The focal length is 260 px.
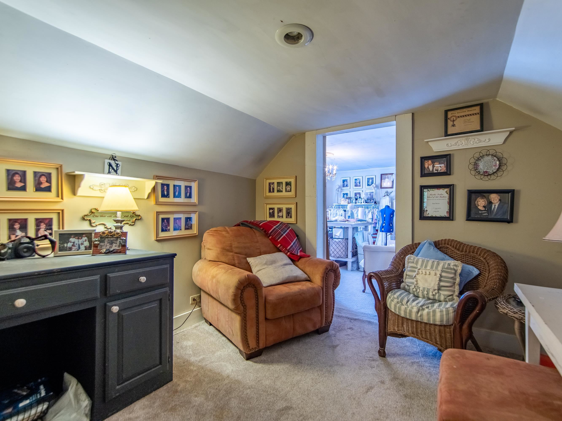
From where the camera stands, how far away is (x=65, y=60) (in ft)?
5.09

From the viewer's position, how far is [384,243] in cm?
524

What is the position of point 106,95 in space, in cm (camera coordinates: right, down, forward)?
(-120, -79, 184)

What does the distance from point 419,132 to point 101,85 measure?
8.99ft

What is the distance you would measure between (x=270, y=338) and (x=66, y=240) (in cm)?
164

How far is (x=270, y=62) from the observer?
5.83 ft

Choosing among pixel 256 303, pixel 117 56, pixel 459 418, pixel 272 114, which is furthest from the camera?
pixel 272 114

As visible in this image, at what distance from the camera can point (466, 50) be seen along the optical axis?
1607 millimetres

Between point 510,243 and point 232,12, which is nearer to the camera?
point 232,12

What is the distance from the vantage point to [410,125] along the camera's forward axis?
268 centimetres

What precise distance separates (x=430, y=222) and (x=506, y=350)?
1229 mm

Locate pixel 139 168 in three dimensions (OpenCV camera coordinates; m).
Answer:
(-1.30, -0.39, 2.45)

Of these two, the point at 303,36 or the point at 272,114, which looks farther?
the point at 272,114

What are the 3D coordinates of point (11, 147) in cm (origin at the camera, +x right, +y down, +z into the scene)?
(-173, -40, 173)

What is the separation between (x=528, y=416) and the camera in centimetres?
81

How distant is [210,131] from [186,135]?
0.24 meters

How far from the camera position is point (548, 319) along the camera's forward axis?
37.6 inches

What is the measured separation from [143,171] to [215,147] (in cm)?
75

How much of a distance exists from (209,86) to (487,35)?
1.84 meters

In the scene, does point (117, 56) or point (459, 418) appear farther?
point (117, 56)

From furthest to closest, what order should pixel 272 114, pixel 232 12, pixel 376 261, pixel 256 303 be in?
pixel 376 261
pixel 272 114
pixel 256 303
pixel 232 12

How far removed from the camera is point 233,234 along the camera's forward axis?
9.41 feet

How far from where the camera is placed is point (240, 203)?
139 inches
